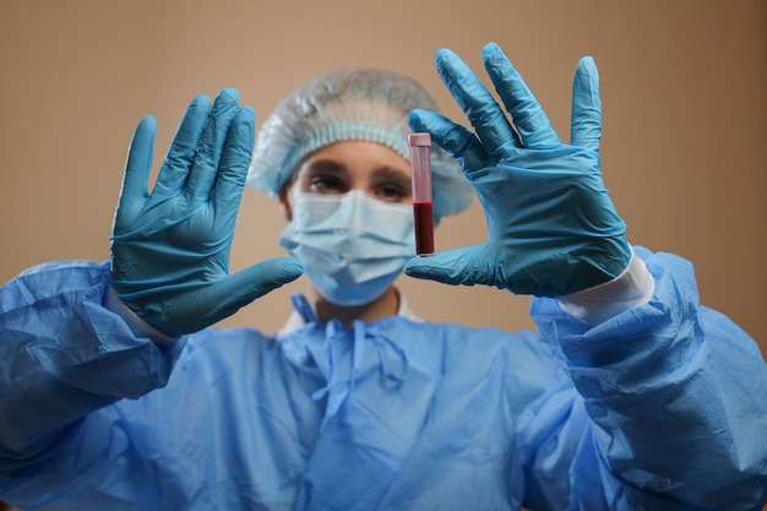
Not the length, the width: how wide is the blood sample in tube? No need to be exact. Don't use digits.
Thirteen millimetres
Distance from camera: which is greater, the cuff of sleeve seen at (612, 295) or the disposable hair net cap seen at (346, 123)?
The disposable hair net cap
Tell me: the blood sample in tube or the surgical face mask seen at (349, 243), which is nearer the camera?
The blood sample in tube
